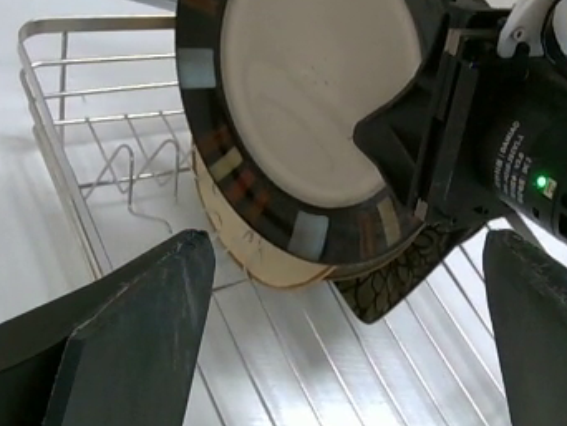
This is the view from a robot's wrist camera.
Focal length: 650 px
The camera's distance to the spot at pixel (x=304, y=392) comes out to 17.7 in.
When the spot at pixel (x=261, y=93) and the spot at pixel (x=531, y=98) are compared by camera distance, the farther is the spot at pixel (x=261, y=93).
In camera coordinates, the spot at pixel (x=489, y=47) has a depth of 9.3 in.
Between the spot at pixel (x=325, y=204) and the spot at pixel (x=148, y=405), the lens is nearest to the spot at pixel (x=148, y=405).
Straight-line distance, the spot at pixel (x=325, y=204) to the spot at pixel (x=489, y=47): 6.8 in.
